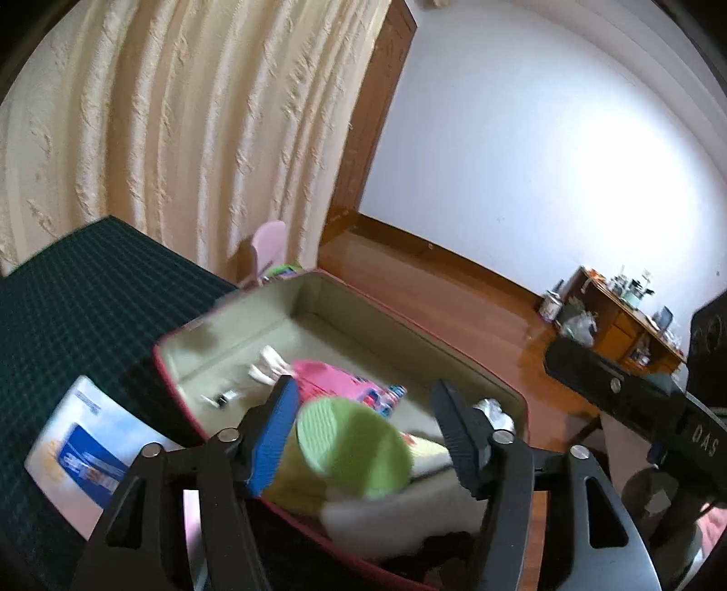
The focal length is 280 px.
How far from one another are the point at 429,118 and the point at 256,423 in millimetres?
2499

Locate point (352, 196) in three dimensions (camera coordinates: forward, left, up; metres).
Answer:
(2.224, 0.098, 0.936)

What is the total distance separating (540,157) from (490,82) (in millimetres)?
761

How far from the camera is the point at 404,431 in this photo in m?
0.219

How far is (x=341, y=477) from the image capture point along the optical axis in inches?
3.87

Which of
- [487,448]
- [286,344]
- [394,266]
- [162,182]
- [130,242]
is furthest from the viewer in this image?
[394,266]

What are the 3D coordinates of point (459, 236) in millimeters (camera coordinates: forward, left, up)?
(2344, -850, 643)

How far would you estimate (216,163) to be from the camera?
2.216 feet

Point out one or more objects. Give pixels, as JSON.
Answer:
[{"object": "dark green checked tablecloth", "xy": [68, 296]}]

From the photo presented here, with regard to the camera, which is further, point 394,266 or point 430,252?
point 430,252

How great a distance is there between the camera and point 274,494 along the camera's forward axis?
0.356ft

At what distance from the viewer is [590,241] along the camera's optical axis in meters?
1.901

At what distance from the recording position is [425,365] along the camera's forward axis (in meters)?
0.253

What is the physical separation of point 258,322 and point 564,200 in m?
2.599

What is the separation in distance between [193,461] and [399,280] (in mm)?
2031

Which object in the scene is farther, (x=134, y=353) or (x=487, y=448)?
(x=134, y=353)

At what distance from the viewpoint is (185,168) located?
55.3 cm

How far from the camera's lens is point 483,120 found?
176.6cm
